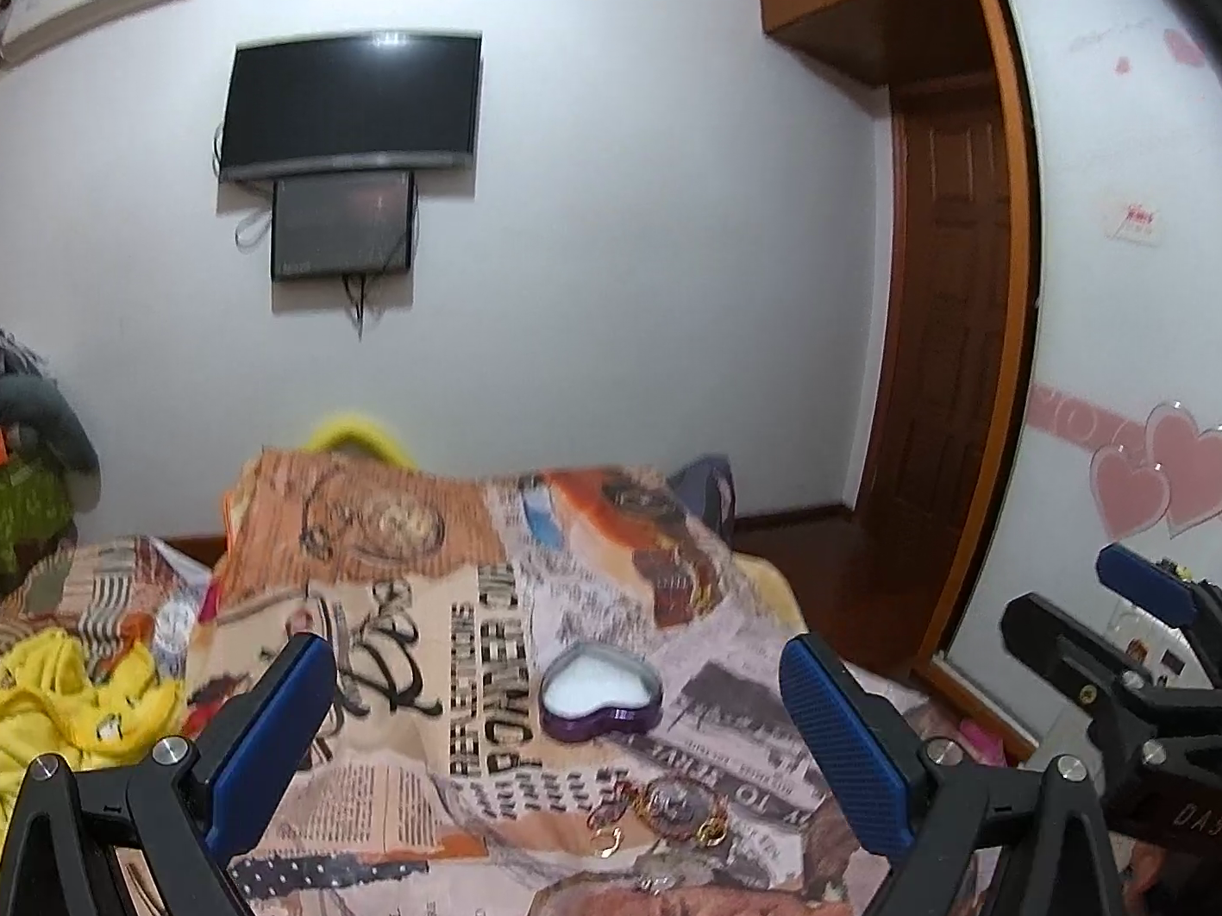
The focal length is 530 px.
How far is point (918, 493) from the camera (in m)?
1.799
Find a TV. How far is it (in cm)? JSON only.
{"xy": [353, 105], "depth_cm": 110.1}
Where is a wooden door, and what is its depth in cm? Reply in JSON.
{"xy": [943, 320], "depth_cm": 158.2}
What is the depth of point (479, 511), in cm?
92.1
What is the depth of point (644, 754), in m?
0.372
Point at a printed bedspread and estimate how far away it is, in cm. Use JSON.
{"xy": [402, 804], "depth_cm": 28.4}
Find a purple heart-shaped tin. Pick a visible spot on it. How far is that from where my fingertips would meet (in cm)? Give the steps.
Where the fingertips would meet: pixel (556, 625), depth ≈ 13.1 cm
Purple heart-shaped tin: pixel (600, 699), depth ≈ 41.3 cm
Forward = object depth − fingertip depth = 41.3 − 13.1 = 28.2 cm
Right of the fingertips ≈ 3.6 cm
Down from the fingertips ≈ 14.0 cm
Distance = √(forward² + right² + down²) = √(28.2² + 3.6² + 14.0²) = 31.7 cm
